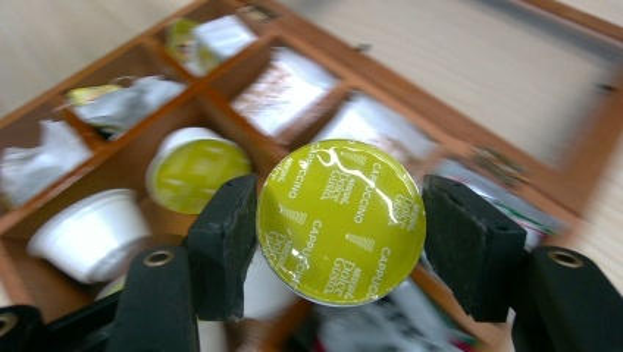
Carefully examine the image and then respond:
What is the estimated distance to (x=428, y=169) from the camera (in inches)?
6.02

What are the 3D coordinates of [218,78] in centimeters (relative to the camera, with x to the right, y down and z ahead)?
(-5.4, -5.7, 18.6)

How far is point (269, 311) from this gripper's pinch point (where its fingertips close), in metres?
0.058

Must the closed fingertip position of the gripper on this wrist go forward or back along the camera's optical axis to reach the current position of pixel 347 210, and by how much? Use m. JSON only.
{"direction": "back", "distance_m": 0.030}

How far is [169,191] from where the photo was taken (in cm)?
17.3

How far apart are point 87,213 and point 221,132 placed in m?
0.080

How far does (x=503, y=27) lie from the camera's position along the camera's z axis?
26.4cm

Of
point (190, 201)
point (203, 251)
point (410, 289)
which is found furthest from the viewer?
point (190, 201)

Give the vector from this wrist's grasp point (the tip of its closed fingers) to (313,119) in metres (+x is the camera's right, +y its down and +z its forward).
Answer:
(-0.007, -0.036, 0.056)

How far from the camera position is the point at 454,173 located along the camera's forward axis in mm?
153

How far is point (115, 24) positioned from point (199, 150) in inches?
8.24

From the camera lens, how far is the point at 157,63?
0.658ft

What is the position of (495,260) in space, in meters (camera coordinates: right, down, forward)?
(0.038, 0.018, 0.066)

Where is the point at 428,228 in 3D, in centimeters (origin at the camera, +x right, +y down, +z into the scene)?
(3.2, 1.4, 8.7)

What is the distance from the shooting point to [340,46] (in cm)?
19.7

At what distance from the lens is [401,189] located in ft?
0.284

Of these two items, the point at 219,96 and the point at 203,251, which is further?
the point at 219,96

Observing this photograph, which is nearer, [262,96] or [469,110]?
[262,96]

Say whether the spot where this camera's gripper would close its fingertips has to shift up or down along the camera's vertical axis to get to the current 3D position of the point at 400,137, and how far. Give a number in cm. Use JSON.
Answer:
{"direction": "up", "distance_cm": 2.7}

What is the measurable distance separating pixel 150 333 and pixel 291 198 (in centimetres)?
4.7

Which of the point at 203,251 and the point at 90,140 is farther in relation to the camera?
the point at 90,140

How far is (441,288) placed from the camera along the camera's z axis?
127mm

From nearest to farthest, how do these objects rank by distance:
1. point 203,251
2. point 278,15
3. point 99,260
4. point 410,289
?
point 203,251 < point 410,289 < point 99,260 < point 278,15

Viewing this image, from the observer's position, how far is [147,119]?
0.572 feet

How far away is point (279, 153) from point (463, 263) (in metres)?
0.105

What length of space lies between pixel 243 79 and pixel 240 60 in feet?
0.041

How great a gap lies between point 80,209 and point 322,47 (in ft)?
0.514
